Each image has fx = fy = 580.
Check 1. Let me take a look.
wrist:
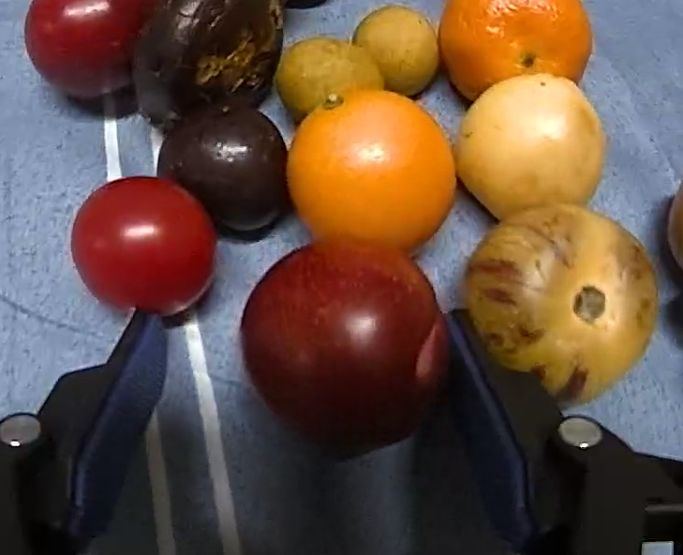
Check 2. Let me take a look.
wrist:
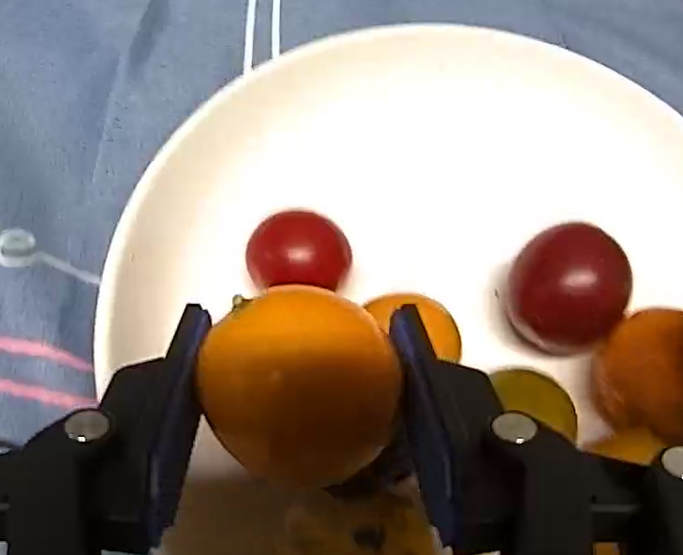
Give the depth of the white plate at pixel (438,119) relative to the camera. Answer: 22.8 cm
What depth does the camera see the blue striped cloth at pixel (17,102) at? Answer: 22.1 cm
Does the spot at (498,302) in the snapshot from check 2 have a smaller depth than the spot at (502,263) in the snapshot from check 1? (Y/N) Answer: N
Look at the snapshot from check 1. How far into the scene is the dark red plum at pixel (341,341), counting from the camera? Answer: 9.3 cm
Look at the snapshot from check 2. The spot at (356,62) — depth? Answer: 21.7 cm
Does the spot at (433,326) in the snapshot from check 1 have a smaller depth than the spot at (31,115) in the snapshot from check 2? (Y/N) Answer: Y
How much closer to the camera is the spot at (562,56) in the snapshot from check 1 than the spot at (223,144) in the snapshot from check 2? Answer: 5.4 cm
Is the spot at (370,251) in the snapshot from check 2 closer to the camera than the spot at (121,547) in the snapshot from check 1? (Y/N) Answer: N
